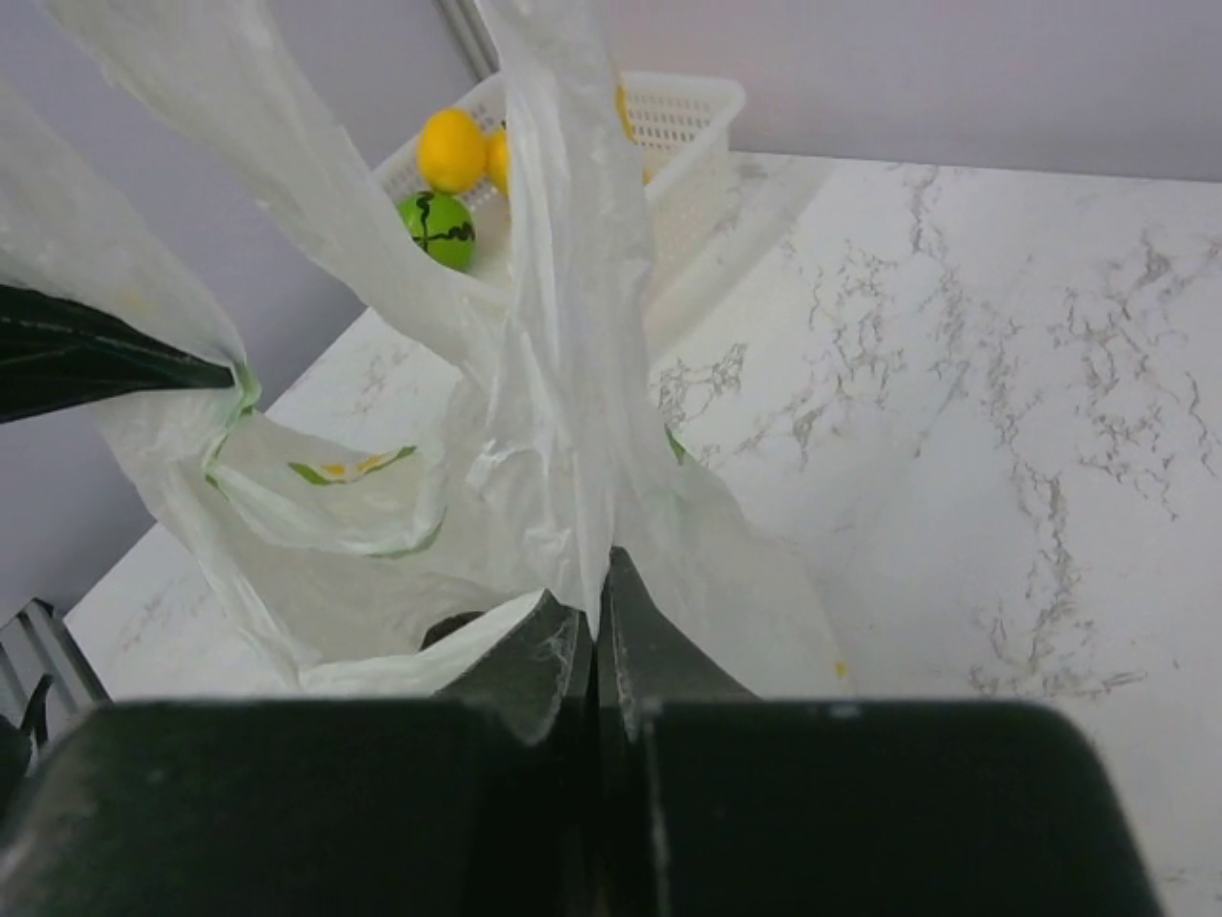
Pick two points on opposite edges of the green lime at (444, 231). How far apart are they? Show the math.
Actual span ≈ 7.8 cm
Endpoints: (421, 192), (465, 266)
Span in the image = √((465 − 421)² + (266 − 192)²) = 86 px
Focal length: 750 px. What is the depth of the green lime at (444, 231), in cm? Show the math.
Depth = focal length × actual span / span in the image = 750 × 7.8 / 86 = 68.0 cm
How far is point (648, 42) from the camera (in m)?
0.700
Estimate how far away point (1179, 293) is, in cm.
44.3
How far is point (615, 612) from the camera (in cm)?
10.7
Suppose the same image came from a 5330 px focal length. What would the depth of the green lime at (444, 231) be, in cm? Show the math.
Depth = focal length × actual span / span in the image = 5330 × 7.8 / 86 = 483.4 cm
